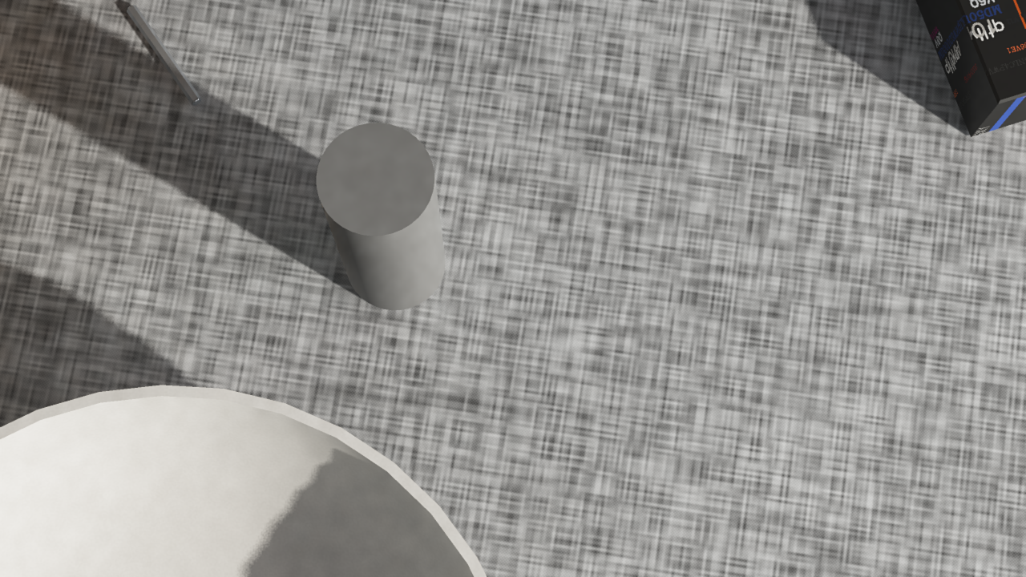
- Which is at a greater distance from the camera, pixel 516,309 or the cylinder @ 383,214?
- pixel 516,309
- Now find how far the cylinder @ 383,214 is from pixel 237,330. Measure in cm.
- 10.0 cm
- Please tell me the depth of pixel 208,540 as seen from the camera. Measure in cm.
- 50.1 cm
- Which lies at a shorter distance from the camera: pixel 790,332 or pixel 387,128?
- pixel 387,128
- Need depth of pixel 306,319 from the camera. Measure in cm.
- 52.5 cm
